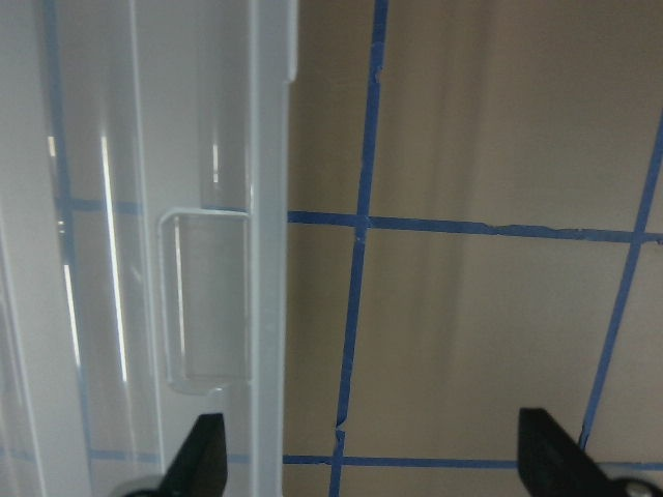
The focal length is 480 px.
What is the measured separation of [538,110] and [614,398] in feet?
0.94

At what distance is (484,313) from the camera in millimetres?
427

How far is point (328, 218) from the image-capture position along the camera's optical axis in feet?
1.30

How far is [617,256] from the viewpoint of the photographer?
1.368 feet

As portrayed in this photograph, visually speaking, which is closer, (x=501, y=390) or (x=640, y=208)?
(x=640, y=208)

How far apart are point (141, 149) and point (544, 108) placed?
316mm

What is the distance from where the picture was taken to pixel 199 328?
0.42m

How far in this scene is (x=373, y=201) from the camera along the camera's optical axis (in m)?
0.39

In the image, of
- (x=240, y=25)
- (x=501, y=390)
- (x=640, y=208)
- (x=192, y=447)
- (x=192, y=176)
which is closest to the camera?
(x=192, y=447)

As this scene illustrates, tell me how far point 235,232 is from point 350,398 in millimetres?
187

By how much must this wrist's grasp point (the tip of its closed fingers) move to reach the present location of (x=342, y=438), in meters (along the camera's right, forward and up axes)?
(-0.003, 0.300, -0.124)

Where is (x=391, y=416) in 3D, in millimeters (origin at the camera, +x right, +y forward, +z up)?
(54, 455, -159)

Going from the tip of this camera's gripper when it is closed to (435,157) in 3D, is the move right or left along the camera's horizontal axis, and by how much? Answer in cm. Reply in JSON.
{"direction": "right", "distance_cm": 7.0}

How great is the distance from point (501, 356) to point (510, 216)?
132 mm

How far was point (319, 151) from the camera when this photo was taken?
0.38 m

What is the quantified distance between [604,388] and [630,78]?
0.28 meters

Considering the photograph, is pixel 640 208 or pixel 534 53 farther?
pixel 640 208

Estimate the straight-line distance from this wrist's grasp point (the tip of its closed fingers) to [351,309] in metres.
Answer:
0.26

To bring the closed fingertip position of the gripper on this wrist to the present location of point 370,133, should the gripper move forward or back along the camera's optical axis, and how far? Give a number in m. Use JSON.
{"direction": "forward", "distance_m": 0.217}

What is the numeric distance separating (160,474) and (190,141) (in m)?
0.32

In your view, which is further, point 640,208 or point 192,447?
point 640,208

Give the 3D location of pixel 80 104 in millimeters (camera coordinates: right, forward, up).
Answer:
(-190, 361, 109)

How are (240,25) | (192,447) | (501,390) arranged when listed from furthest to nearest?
(501,390), (240,25), (192,447)

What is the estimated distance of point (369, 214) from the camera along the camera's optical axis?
39.6 centimetres

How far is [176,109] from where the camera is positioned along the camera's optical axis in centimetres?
36.6

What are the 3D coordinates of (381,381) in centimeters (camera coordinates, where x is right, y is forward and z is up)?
(4.4, 44.4, -12.2)

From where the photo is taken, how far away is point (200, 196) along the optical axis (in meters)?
0.39
